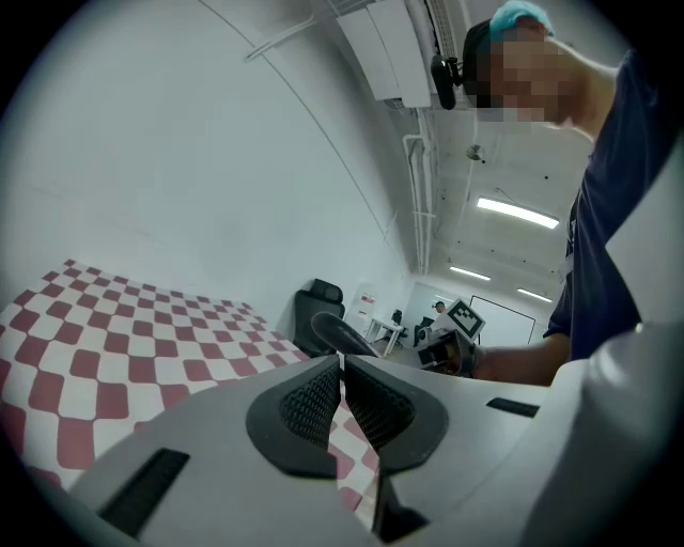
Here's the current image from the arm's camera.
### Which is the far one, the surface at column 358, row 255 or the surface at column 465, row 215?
the surface at column 465, row 215

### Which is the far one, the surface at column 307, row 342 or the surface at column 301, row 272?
the surface at column 301, row 272

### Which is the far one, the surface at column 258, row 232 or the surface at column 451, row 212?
the surface at column 451, row 212

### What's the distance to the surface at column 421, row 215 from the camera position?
about 7.9 ft

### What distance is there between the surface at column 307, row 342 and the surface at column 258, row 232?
about 2.3 ft

